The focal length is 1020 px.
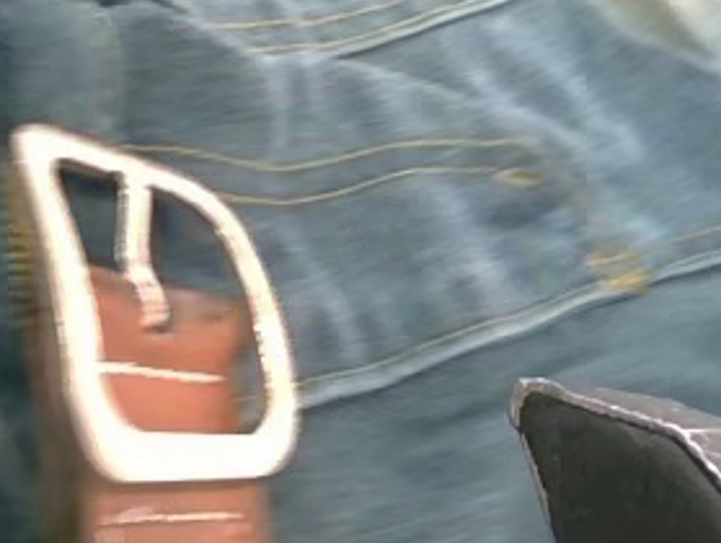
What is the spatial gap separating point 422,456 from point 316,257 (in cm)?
3.7

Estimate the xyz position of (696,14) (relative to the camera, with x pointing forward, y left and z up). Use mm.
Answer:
(349, -106, 82)

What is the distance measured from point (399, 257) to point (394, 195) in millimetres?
14

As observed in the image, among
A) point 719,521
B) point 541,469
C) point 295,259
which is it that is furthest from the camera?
point 295,259

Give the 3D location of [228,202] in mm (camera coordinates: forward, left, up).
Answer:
(164, 21, 11)

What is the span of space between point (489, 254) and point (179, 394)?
98mm

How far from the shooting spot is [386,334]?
0.572 feet

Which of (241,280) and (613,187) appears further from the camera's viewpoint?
(613,187)

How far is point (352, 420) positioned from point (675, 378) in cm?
9.1

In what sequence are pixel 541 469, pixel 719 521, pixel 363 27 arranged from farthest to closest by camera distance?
1. pixel 363 27
2. pixel 541 469
3. pixel 719 521

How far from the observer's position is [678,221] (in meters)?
0.26

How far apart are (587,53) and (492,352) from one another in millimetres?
131

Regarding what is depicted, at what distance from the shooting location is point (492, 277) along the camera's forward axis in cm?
20.2

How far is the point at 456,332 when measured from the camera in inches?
7.36

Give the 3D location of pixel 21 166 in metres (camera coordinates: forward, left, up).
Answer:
(0.123, 0.042, 0.013)

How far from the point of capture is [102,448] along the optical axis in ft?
0.35

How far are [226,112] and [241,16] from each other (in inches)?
1.50

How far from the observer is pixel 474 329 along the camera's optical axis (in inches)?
7.50

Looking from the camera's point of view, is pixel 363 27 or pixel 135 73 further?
pixel 363 27

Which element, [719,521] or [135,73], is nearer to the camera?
[719,521]

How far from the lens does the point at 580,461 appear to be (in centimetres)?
9.8

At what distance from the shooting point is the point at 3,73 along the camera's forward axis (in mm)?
138

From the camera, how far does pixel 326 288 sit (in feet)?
0.56
